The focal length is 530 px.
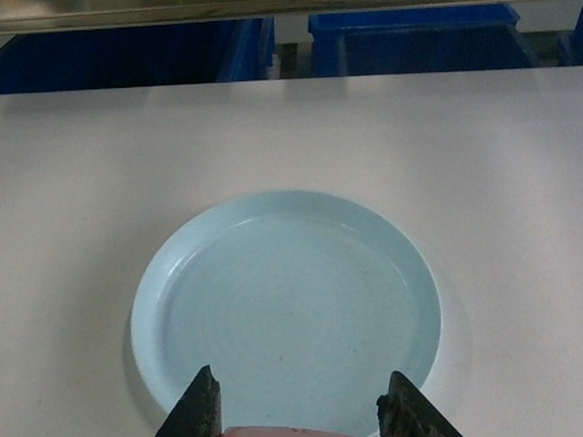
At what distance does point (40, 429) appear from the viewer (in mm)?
276

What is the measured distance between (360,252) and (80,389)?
0.193m

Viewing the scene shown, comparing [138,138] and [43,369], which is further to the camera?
[138,138]

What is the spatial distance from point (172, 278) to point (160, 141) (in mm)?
155

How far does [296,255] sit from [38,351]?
17.4cm

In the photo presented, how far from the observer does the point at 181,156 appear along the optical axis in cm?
42.7

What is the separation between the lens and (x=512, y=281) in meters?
0.333

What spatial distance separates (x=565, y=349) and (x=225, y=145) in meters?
0.281

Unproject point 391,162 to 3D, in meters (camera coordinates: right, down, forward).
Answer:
(0.075, -0.042, 0.410)

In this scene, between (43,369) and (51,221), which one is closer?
(43,369)

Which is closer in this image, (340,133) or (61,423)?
(61,423)

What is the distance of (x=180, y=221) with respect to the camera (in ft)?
1.242

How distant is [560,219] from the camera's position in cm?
36.7

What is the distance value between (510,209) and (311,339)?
171 millimetres

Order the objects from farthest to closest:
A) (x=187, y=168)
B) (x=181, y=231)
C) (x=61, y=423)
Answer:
(x=187, y=168)
(x=181, y=231)
(x=61, y=423)

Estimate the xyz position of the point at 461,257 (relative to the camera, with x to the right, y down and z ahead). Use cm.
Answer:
(10.9, 2.6, 34.7)

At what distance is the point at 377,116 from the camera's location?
17.64 inches

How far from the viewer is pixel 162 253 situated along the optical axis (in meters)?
0.333

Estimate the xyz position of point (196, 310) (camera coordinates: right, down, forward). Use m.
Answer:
(-0.060, 0.058, 0.321)

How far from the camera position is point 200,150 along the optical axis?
432 millimetres

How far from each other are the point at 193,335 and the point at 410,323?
129 mm

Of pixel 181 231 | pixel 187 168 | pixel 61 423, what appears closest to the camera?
pixel 61 423

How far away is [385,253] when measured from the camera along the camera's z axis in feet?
1.125
